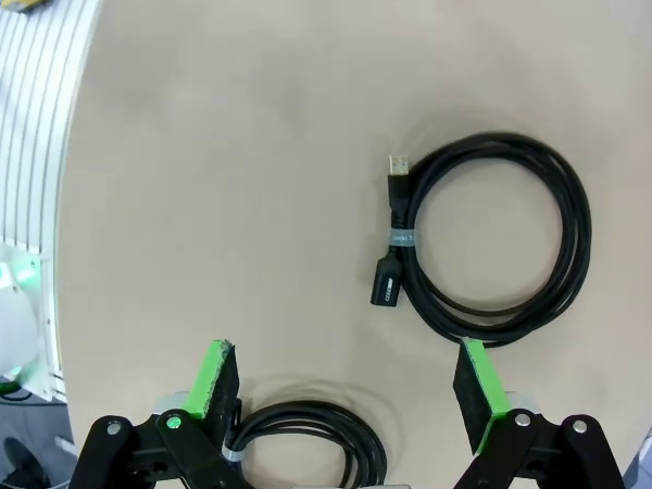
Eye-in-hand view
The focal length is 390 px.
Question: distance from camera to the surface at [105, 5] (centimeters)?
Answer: Roughly 25.1 centimeters.

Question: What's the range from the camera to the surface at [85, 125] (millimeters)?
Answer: Roughly 267 millimeters.

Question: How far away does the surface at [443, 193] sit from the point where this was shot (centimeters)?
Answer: Roughly 25.4 centimeters.

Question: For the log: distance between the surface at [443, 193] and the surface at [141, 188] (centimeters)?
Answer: Roughly 21.8 centimeters.

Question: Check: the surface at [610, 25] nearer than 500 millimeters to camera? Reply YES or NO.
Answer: YES.

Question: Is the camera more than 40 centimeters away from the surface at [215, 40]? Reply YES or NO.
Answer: NO.

